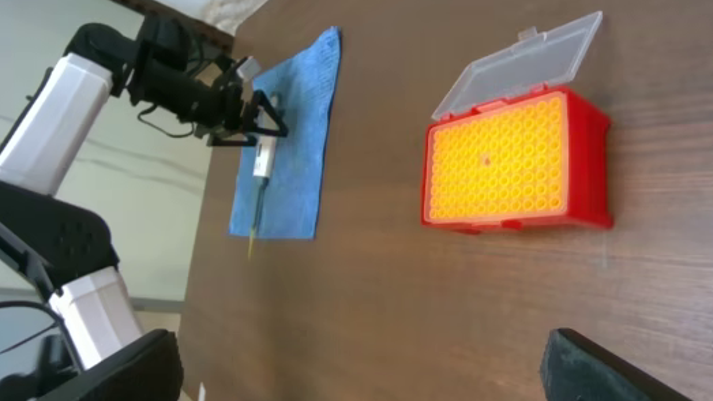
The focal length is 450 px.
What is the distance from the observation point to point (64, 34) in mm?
1834

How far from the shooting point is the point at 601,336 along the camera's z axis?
0.285 metres

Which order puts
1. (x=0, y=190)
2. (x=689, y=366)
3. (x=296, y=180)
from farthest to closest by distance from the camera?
1. (x=296, y=180)
2. (x=0, y=190)
3. (x=689, y=366)

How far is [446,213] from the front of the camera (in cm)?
33.5

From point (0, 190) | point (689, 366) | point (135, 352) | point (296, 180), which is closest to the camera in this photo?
point (135, 352)

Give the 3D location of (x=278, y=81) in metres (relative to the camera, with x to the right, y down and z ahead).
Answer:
(-0.135, -0.207, 0.773)

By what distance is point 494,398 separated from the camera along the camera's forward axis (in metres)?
0.338

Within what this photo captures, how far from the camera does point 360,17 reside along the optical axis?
0.604 meters

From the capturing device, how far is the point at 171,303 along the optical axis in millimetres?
1992

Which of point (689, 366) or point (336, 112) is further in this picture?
point (336, 112)

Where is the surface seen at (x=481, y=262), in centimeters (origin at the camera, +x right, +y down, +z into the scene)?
(10.4, 5.2, 37.0)

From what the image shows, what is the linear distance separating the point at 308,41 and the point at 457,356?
1.783 feet

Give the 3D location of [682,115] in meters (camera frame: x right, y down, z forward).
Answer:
(0.202, -0.053, 0.272)

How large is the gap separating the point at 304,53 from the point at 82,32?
0.306 metres

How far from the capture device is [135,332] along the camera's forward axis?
45.1 cm

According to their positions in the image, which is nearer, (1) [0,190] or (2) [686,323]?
(2) [686,323]

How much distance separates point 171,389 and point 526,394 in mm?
294

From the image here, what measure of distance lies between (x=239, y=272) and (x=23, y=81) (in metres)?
1.594

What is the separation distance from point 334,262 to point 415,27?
0.948 feet

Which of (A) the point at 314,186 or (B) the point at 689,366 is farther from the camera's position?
(A) the point at 314,186

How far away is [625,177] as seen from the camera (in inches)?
11.50

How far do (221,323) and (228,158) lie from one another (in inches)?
12.92

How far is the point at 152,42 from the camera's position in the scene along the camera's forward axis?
595 millimetres
